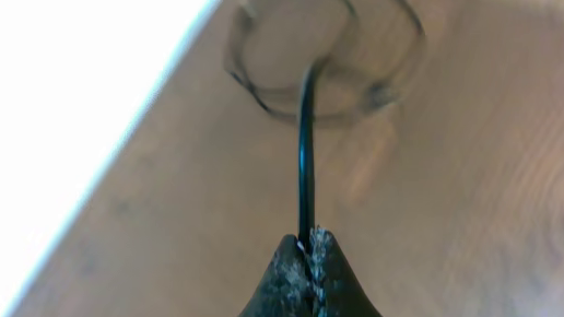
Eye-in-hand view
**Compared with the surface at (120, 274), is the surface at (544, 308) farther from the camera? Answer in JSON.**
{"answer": false}

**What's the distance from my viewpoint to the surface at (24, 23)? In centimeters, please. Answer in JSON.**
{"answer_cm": 38.9}

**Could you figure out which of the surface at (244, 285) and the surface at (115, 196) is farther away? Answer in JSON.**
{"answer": "surface at (115, 196)"}

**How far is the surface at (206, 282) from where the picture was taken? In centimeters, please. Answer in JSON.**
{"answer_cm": 42.9}

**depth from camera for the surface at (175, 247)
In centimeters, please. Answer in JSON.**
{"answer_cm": 45.9}

